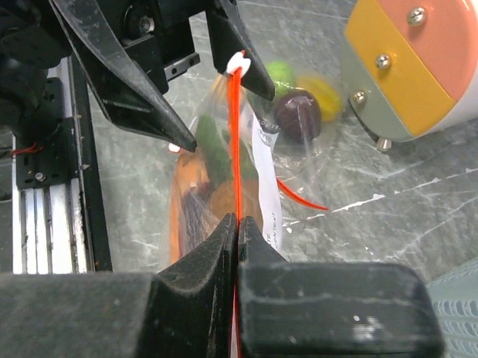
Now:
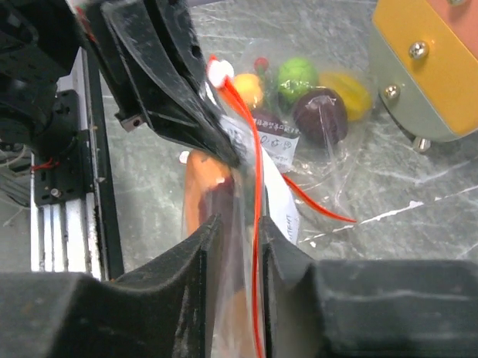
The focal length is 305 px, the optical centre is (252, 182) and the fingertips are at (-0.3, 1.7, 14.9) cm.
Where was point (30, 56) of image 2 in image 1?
[33, 37]
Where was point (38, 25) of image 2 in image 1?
[40, 6]
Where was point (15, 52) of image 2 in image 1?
[19, 32]
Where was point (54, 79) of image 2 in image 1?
[55, 62]
